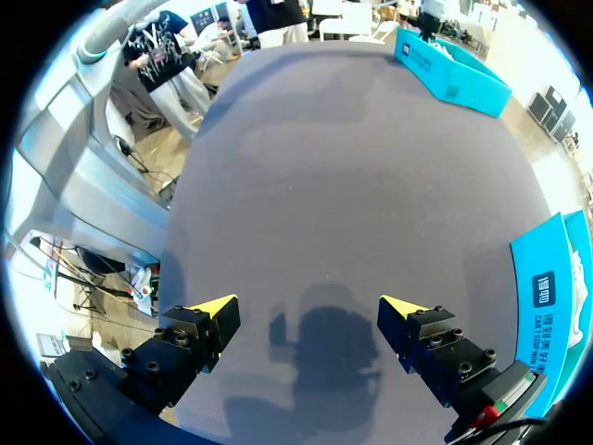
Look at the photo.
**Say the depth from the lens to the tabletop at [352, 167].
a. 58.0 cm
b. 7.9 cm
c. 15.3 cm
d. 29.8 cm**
d.

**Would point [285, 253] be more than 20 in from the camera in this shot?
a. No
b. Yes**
a.

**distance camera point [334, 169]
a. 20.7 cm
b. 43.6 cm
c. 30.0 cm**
c.

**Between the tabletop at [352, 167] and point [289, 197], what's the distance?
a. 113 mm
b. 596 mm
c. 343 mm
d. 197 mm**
a.

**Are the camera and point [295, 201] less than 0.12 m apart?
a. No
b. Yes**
a.

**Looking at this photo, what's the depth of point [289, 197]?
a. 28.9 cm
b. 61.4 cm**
a.

